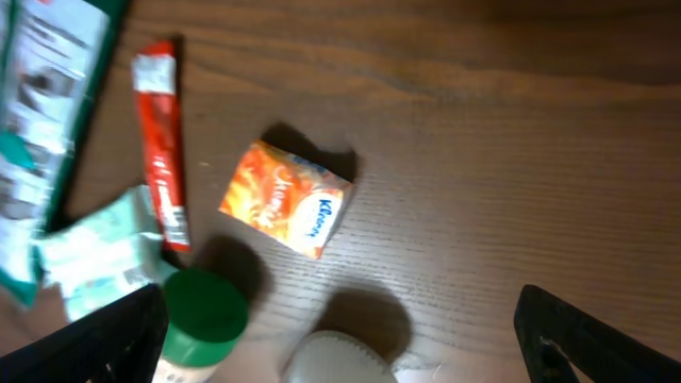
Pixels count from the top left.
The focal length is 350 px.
Operator: Which way should the green-lidded jar slide to get closer to the centre of the photo, left or right?
(a) left
(b) right
Robot: b
Operator: If the camera panned right, would the green-lidded jar's distance from the centre of the view grow?
(a) no
(b) yes
Robot: b
Operator: If paint floods the photo upward from the bottom, does the green-lidded jar stay clear of it longer than the glossy red stick sachet seen at x=154, y=62?
(a) no
(b) yes
Robot: a
Operator: Would a small rightward step of the gripper, as seen by the wrist camera, shrink its side-to-side gap to the glossy red stick sachet seen at x=154, y=62?
(a) yes
(b) no
Robot: b
